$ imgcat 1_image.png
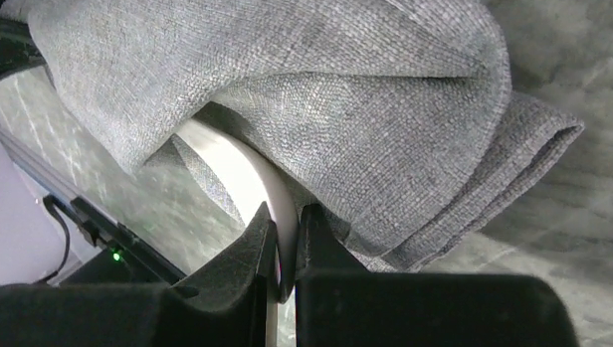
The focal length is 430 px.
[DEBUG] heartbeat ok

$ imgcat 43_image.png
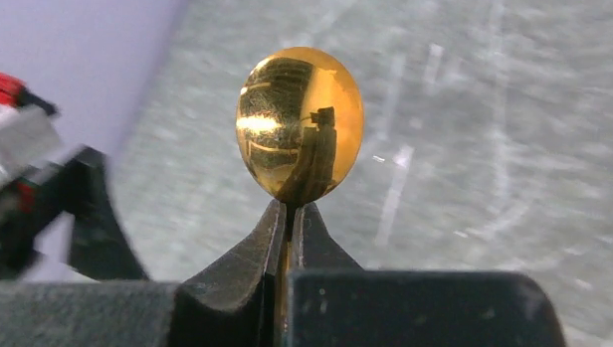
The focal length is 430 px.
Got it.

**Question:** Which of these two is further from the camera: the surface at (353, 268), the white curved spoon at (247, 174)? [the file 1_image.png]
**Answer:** The white curved spoon at (247, 174)

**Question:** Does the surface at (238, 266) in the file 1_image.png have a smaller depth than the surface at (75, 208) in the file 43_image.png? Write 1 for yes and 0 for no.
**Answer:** 1

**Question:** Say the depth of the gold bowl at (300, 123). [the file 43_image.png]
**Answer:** Around 12.2 cm

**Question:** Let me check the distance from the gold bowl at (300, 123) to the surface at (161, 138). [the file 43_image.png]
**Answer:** Around 59.5 cm

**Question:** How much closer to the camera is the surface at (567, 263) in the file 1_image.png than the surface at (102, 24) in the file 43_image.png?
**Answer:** 57.4 cm

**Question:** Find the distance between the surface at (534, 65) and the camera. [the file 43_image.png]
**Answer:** Around 37.1 cm

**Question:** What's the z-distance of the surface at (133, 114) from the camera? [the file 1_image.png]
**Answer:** Around 14.9 cm

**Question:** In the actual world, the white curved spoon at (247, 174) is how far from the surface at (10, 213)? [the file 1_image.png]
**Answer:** Around 63.1 cm

